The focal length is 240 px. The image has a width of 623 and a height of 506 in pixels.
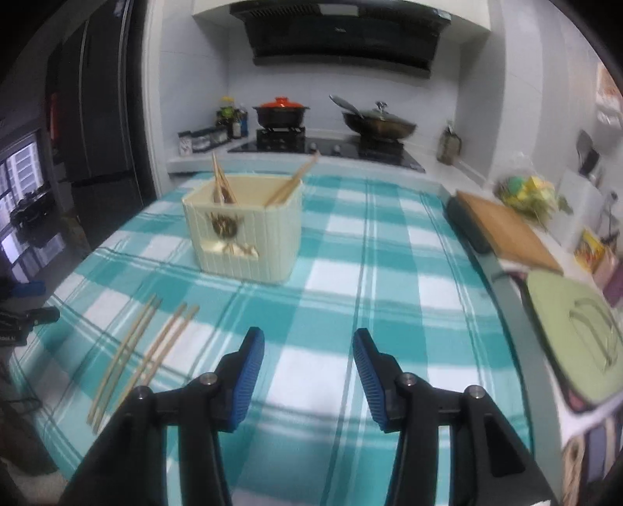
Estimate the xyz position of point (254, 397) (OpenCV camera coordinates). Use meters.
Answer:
(-0.054, 0.133, 0.218)

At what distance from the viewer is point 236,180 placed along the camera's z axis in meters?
0.380

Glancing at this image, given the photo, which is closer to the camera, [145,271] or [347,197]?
[145,271]

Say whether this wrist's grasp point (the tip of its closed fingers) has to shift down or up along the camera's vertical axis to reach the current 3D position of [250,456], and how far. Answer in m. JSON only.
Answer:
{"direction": "down", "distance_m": 0.138}

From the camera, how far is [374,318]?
30.7cm

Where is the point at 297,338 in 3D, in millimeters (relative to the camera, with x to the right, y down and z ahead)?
(-12, 83, 281)

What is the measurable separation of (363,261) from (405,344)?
6.68 inches

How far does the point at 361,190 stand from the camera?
66.1 cm

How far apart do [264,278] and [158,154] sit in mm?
781

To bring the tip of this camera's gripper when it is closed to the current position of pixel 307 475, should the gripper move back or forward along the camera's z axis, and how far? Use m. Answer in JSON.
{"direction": "forward", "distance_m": 0.027}

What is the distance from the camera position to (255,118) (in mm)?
1127

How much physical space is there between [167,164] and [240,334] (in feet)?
2.802

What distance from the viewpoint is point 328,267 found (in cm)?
38.8

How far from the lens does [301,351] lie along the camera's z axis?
0.266 meters

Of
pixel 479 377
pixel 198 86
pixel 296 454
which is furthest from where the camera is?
pixel 198 86

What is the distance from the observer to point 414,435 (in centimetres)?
4.9

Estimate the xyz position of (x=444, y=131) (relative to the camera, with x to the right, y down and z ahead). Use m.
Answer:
(0.719, -0.726, 0.954)

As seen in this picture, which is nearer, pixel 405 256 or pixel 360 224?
pixel 405 256

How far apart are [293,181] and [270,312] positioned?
202mm

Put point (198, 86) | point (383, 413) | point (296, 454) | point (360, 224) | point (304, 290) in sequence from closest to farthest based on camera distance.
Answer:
1. point (383, 413)
2. point (296, 454)
3. point (304, 290)
4. point (360, 224)
5. point (198, 86)

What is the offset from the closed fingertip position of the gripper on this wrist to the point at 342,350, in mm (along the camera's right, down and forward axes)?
(40, 59, 140)

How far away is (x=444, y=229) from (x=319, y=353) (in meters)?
0.450

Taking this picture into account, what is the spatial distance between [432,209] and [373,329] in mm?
480

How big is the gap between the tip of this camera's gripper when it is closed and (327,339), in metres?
0.161

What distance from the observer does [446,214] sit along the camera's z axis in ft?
1.928

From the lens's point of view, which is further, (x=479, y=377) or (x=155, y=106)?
(x=155, y=106)

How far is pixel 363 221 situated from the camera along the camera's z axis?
0.514m
